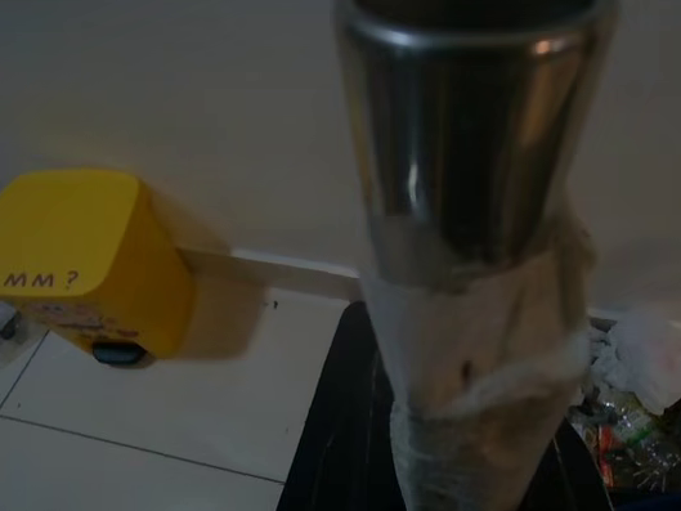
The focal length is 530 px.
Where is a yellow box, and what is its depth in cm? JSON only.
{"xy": [92, 265], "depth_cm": 79.1}
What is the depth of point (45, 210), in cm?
83.8
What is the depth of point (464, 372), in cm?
6.5
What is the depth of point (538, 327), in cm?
6.5
